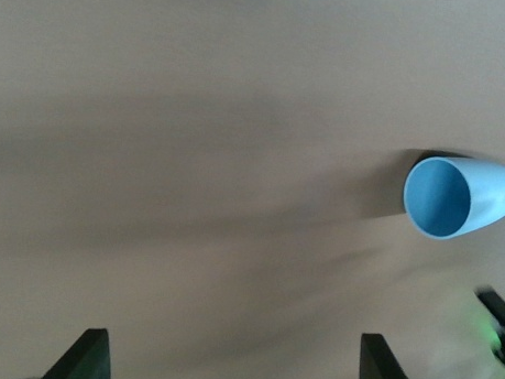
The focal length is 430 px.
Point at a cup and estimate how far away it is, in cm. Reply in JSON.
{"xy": [454, 196], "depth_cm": 45.4}
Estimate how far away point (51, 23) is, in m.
0.248
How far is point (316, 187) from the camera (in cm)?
40.1
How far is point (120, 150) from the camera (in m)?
0.306
